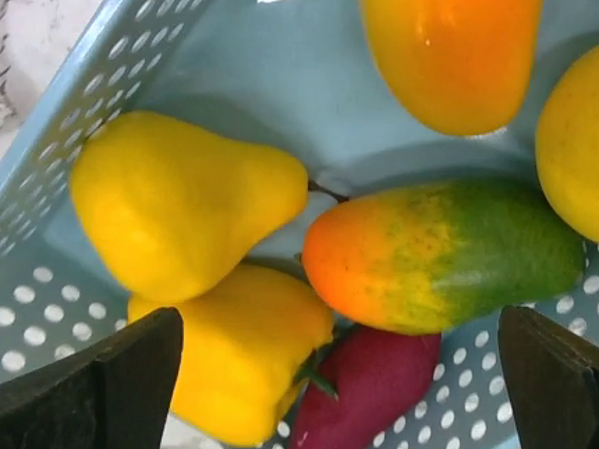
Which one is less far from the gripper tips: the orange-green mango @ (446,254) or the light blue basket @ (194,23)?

orange-green mango

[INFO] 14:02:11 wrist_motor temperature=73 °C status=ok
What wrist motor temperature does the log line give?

73 °C

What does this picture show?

A gripper's dark fingers are over a light blue perforated basket holding yellow, orange, green and dark red fruits and vegetables.

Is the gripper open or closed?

Open

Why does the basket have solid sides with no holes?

It doesn't; its sides have holes.

